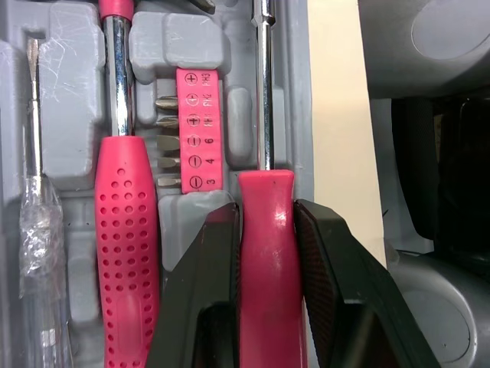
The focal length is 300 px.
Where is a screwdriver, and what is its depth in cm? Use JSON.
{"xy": [271, 295], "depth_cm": 8.5}
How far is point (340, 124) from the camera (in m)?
0.15
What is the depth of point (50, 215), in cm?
11.2
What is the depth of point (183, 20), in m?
0.12
